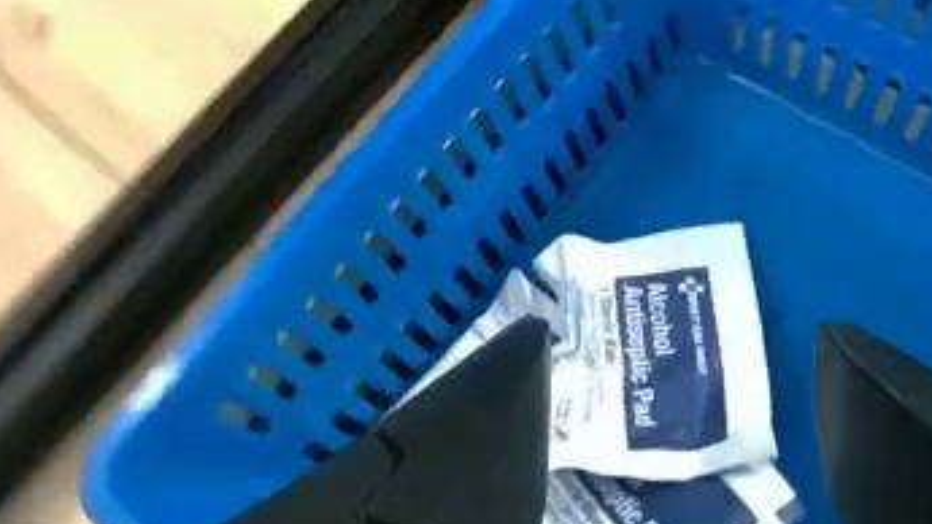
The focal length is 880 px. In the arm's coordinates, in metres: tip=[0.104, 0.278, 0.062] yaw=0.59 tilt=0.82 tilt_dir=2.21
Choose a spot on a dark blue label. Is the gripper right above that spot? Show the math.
Dark blue label: at (682, 519)
Going straight down, the gripper lands at: (671, 454)
Offset right in the picture ≈ 0.001 m
Offset up in the picture ≈ -0.011 m
Picture right, in the arm's axes = (cos(yaw), sin(yaw)) = (cos(0.59), sin(0.59)) = (0.831, 0.556)
Picture up, in the arm's axes = (-sin(yaw), cos(yaw)) = (-0.556, 0.831)
Move = offset right × picture right + offset up × picture up = 0.001 × (0.831, 0.556) + (-0.011) × (-0.556, 0.831) = (0.007, -0.009) m
Goal = tip + move = (0.104, 0.278) + (0.007, -0.009) = (0.111, 0.269) m
Distance to move = √(0.007² + (-0.009)²) = 0.011 m
Lined up (within 0.02 m)? 0.011 < 0.02, so yes
